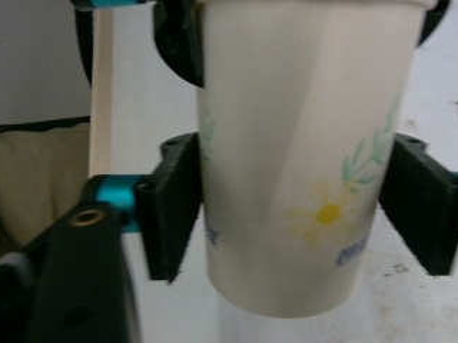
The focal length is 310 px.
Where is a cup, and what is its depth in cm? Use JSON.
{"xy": [308, 57], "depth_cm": 5.6}
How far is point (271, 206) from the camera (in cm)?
6.8
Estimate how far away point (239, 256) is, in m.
0.077
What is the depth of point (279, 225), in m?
0.070
